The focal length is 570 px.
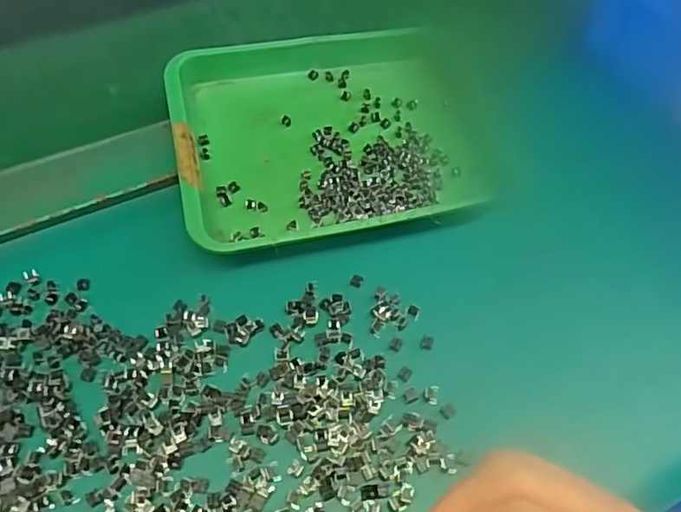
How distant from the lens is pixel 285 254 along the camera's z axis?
339 mm

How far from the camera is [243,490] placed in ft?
0.886

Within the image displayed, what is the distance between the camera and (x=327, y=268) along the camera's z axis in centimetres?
34.3

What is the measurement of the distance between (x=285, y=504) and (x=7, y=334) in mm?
178

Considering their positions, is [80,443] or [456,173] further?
[456,173]

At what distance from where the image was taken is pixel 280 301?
1.080 ft

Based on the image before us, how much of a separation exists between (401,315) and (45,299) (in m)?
0.205

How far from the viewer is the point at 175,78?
0.390 m

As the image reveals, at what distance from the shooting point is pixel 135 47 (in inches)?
18.00

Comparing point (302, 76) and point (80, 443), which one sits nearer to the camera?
point (80, 443)

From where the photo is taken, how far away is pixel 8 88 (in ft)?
1.420

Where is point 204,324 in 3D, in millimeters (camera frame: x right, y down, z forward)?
(-77, 38, 320)

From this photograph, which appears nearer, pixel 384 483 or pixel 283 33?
pixel 384 483

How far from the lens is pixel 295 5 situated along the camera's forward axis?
503 mm

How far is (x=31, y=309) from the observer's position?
0.323 meters

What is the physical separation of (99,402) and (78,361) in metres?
0.028

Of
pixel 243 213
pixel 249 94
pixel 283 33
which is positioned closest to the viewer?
pixel 243 213

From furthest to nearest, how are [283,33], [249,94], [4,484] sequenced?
[283,33] → [249,94] → [4,484]

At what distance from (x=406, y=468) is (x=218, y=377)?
0.352ft

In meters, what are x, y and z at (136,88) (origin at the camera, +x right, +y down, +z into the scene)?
(-0.156, -0.127, 0.435)

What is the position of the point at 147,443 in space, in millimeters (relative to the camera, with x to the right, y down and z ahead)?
(-95, 92, 280)

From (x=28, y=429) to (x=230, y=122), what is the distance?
0.229 metres

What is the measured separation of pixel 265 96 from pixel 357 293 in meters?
0.173
